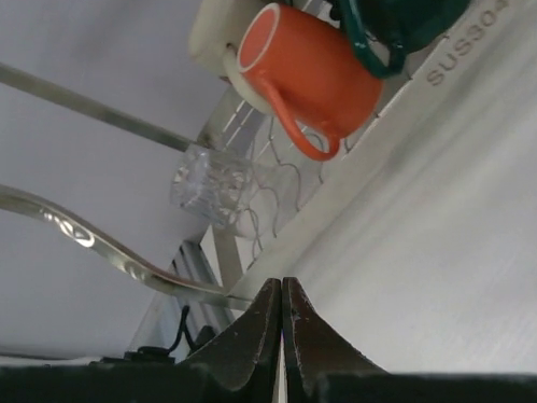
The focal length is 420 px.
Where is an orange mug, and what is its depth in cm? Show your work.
Position in the image: (296, 58)
Edges: (257, 14), (353, 130)
Span in the image = √((353 - 257)² + (130 - 14)²) = 151 px
True span ≈ 11.5 cm
Distance from the camera = focal length · true span / span in the image = 420 · 11.5 / 151 = 32.0 cm
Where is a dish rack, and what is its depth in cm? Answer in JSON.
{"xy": [325, 186], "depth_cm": 32.9}
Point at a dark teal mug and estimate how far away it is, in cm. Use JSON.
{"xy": [404, 7], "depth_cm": 28.2}
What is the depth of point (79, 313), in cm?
72.4
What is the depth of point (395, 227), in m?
0.360
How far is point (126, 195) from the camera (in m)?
0.655
